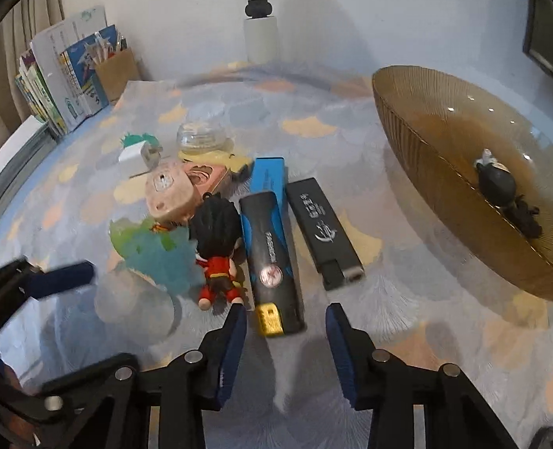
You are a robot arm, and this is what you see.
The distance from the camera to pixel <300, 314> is 12.2 cm.
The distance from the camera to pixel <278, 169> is 17.9 cm.
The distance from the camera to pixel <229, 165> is 18.7 cm.
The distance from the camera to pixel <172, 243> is 12.0 cm.
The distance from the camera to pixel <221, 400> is 6.0 cm.
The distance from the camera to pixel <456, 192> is 8.4 cm.
